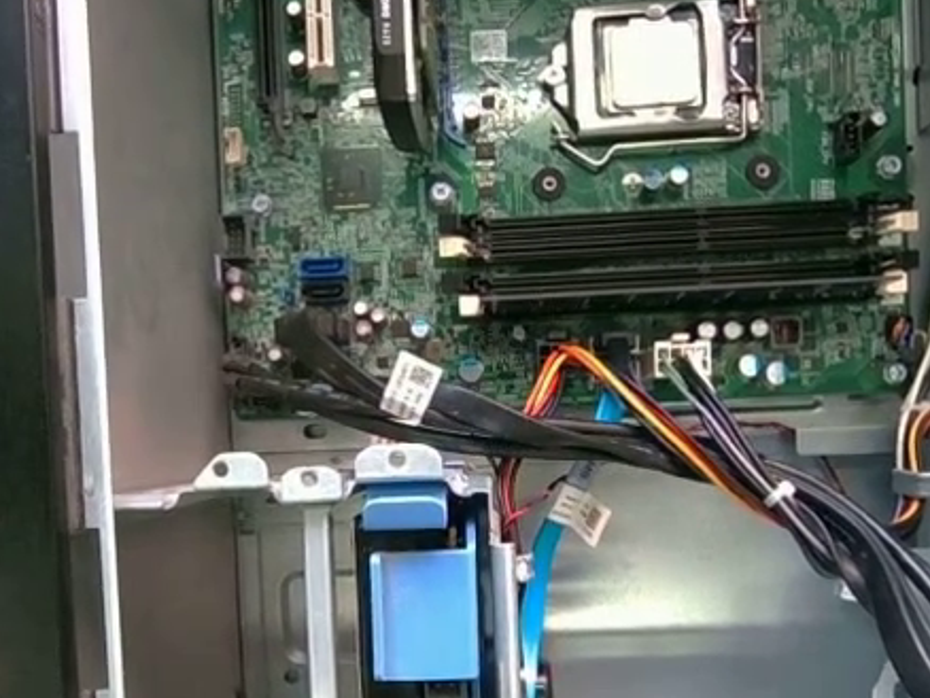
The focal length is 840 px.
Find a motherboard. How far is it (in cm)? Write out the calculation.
Pixel: (497, 158)
Edges: (224, 177), (907, 177)
Size in pixels = 907 - 224 = 683 px
Actual size ≈ 24.5 cm
Distance = focal length · actual size / size in pixels = 840 · 24.5 / 683 = 30.1 cm
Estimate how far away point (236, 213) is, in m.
0.308
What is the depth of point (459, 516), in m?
0.179
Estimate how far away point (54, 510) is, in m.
0.157
